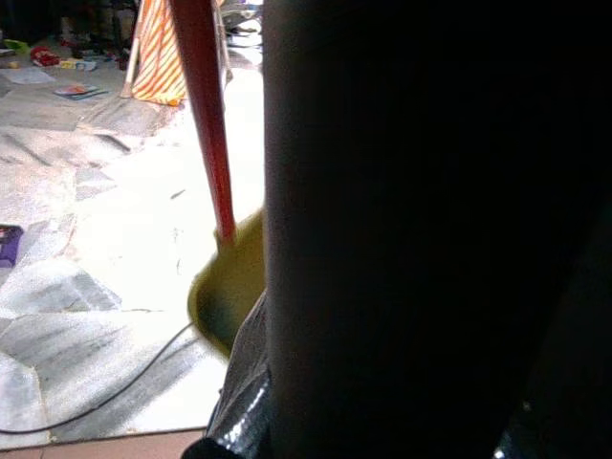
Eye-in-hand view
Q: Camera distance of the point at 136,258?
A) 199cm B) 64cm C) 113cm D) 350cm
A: C
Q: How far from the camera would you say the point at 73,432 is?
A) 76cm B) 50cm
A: A
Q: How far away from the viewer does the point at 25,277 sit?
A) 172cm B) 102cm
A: B
